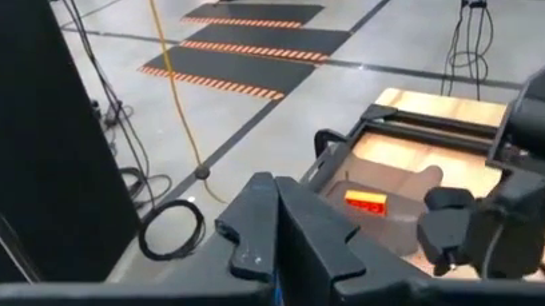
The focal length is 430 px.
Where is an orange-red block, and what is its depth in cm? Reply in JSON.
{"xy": [364, 201], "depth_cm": 70.3}
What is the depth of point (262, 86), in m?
3.00
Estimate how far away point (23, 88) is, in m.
1.36
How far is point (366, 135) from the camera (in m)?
0.91
